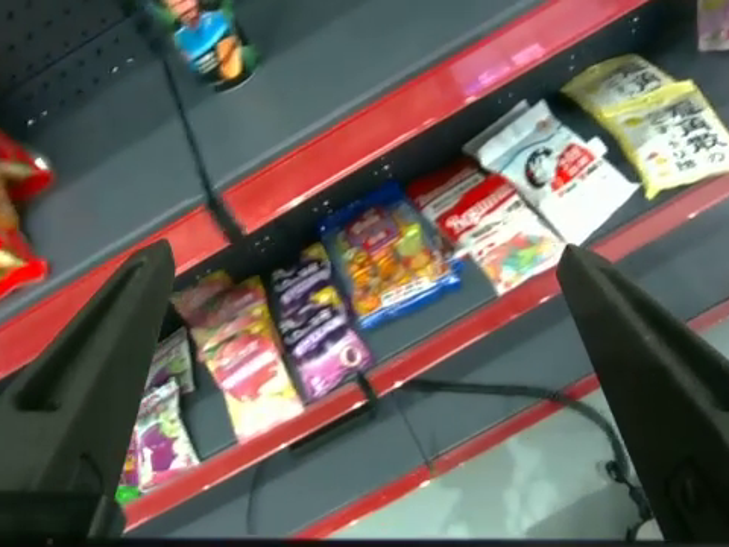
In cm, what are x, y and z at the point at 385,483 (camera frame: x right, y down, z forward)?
(4.1, 43.1, 102.4)

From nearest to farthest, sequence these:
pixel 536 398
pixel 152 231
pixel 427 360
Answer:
1. pixel 152 231
2. pixel 427 360
3. pixel 536 398

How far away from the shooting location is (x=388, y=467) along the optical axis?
1041 millimetres

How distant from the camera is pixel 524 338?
1.11 meters

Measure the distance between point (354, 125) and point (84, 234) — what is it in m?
0.26

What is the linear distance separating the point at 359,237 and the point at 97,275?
0.47 metres

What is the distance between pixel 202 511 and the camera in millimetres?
1091

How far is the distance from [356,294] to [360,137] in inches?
15.24

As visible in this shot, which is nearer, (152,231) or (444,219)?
(152,231)

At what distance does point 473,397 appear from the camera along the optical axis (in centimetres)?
106.8

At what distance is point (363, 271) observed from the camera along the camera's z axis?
0.79 m

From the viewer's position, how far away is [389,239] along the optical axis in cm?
81.3

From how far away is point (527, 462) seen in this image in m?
1.09

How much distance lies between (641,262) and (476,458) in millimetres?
555

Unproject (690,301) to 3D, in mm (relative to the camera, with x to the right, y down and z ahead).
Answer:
(655, 57, 1054)

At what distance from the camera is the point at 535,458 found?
1.09 metres

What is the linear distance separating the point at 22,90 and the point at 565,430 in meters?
1.13

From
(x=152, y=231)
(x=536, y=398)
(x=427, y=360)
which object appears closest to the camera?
(x=152, y=231)

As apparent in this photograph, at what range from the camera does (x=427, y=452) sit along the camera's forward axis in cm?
103.5

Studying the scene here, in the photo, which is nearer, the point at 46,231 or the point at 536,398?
the point at 46,231

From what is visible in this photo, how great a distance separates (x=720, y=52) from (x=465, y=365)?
71.2 cm

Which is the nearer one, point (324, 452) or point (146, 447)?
point (146, 447)

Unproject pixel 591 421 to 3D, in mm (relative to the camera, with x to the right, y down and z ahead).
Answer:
(483, 317, 1098)
